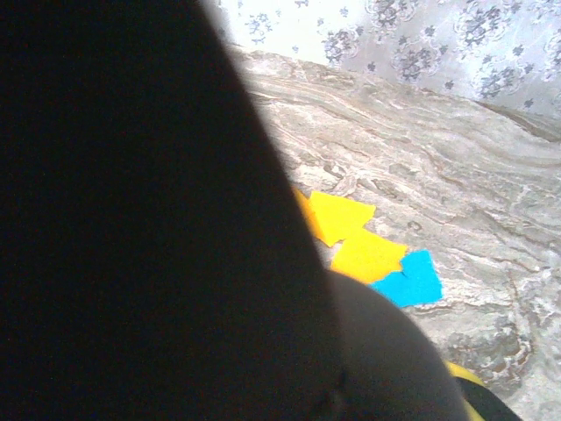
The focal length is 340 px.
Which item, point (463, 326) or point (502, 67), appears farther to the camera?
point (502, 67)

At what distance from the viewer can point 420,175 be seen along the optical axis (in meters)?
0.40

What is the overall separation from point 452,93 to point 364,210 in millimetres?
287

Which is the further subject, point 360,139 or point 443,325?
point 360,139

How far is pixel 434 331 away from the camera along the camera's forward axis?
0.29m

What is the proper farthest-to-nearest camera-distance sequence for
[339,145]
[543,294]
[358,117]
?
[358,117] → [339,145] → [543,294]

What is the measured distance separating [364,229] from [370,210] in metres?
0.03

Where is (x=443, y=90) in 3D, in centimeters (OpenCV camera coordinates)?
(24.0, -17.9, 50.6)

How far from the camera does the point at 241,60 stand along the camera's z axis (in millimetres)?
502

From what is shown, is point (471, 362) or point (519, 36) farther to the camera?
point (519, 36)

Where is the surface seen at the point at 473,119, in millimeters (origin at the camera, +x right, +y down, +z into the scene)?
(269, -128, 476)

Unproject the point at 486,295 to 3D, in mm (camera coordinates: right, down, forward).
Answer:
(189, 78, 312)

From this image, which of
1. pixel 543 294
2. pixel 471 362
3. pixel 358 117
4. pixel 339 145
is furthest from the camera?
pixel 358 117

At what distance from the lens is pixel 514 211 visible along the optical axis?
379 millimetres

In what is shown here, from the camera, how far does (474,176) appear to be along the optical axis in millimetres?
406

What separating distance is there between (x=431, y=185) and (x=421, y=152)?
0.179 feet

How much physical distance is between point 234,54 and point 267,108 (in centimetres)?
13.2

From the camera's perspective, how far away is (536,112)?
1.639ft

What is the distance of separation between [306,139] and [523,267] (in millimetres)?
266

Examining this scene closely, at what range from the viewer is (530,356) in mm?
282

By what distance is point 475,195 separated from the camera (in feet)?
1.27

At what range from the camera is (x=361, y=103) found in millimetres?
469

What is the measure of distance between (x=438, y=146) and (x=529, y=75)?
177 mm
